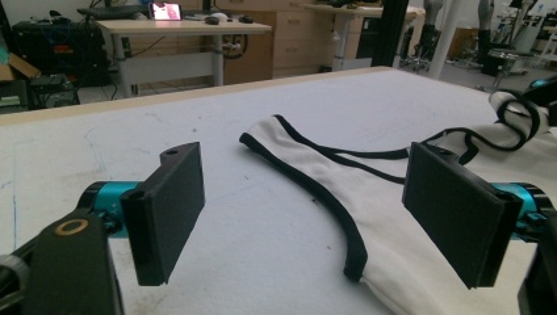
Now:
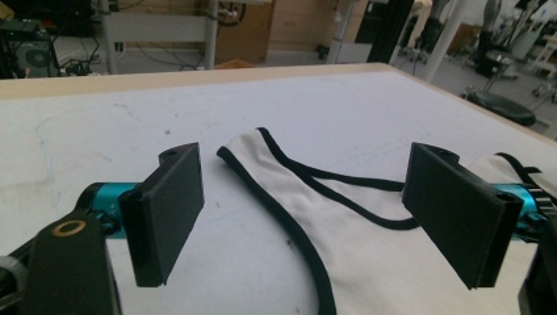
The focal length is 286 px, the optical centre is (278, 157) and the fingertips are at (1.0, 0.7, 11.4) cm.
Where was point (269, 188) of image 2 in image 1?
[290, 161]
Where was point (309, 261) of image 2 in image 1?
[334, 212]
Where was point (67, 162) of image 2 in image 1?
[114, 156]
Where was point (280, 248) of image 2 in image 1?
[306, 204]
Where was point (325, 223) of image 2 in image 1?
[344, 181]
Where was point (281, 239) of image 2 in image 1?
[307, 198]
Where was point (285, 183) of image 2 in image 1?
[304, 155]
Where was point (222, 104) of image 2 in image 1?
[239, 106]
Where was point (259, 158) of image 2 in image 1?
[278, 138]
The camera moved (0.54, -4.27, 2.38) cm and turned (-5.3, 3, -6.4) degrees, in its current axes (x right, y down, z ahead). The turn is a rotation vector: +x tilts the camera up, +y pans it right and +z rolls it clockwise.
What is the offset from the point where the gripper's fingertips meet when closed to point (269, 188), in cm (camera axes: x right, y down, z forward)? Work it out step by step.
Same point in image 1: (290, 161)
Lens distortion: small
Without the rotation = (290, 161) rotated by (5.3, -3, 6.4) degrees = (276, 135)
Disparity in y = 135 - 188 = -53 px
Pixels from centre = 135 - 157 = -22 px
Depth = (focal length * move down - pixels from centre * move ahead) / disparity = (286 * (-4.27) - (-22) * 2.38) / (-53) = (-1221.22 - (-52.36)) / (-53) = -1168.86 / (-53) = 22.1 cm
Right of the camera = (x - centre x) * depth / focal length = (269 - 278) * 22.1 / 286 = -0.7 cm
Down from the camera = (y - centre y) * depth / focal length = (188 - 157) * 22.1 / 286 = 2.4 cm
Offset = (right, down, depth) - fingertips = (-0.7, 2.4, 22.1) - (1.0, 0.7, 11.4) = (-1.7, 1.7, 10.7) cm
Between the fingers? no
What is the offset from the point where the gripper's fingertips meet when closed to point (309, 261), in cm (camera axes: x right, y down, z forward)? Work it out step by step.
Same point in image 1: (334, 212)
Lens distortion: small
Without the rotation = (334, 212) rotated by (5.3, -3, 6.4) degrees = (313, 190)
Disparity in y = 190 - 261 = -71 px
Pixels from centre = 190 - 157 = 33 px
Depth = (focal length * move down - pixels from centre * move ahead) / disparity = (286 * (-4.27) - 33 * 2.38) / (-71) = (-1221.22 - 78.54) / (-71) = -1299.76 / (-71) = 18.3 cm
Right of the camera = (x - centre x) * depth / focal length = (309 - 278) * 18.3 / 286 = 2.0 cm
Down from the camera = (y - centre y) * depth / focal length = (261 - 157) * 18.3 / 286 = 6.7 cm
Offset = (right, down, depth) - fingertips = (2.0, 6.7, 18.3) - (1.0, 0.7, 11.4) = (1.0, 6.0, 6.9) cm
Between the fingers? no
